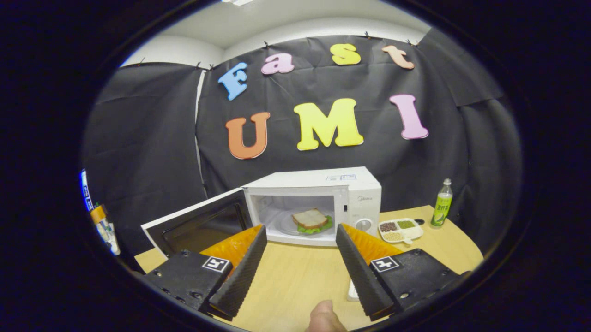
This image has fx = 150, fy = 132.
the surface at (x=376, y=214) or the surface at (x=343, y=144) farther away ... surface at (x=343, y=144)
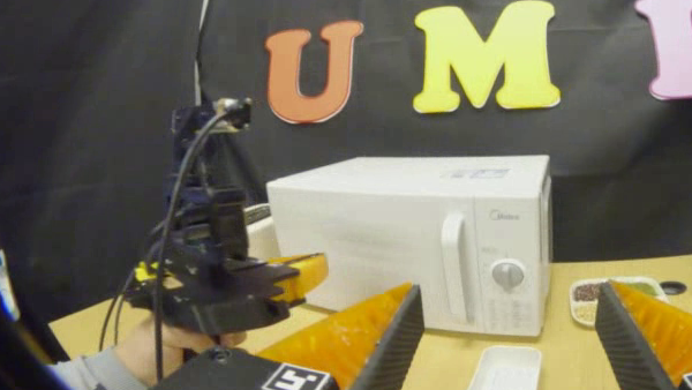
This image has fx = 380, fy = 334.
the microwave near (x=414, y=241) or the surface at (x=516, y=43) farther away ... surface at (x=516, y=43)
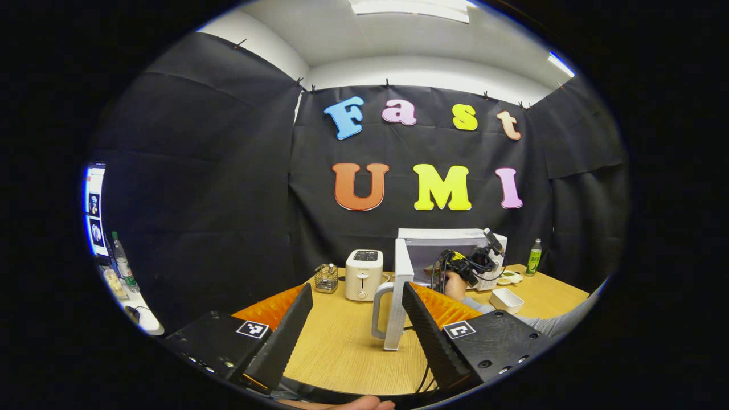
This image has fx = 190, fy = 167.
the wall cloth near (x=217, y=188) or the microwave near (x=403, y=262) farther away ... wall cloth
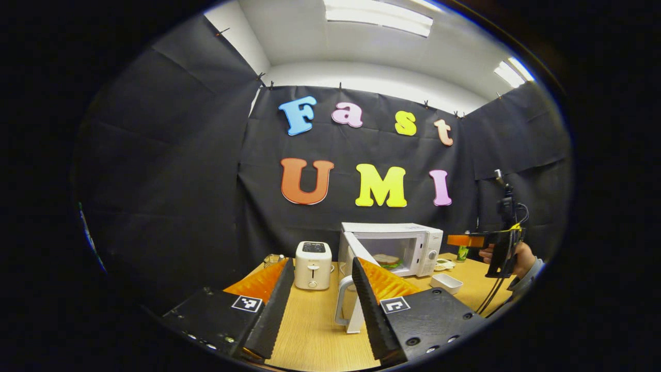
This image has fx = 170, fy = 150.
the microwave near (x=407, y=243) or the small white tray near (x=448, y=282) farther away ... microwave
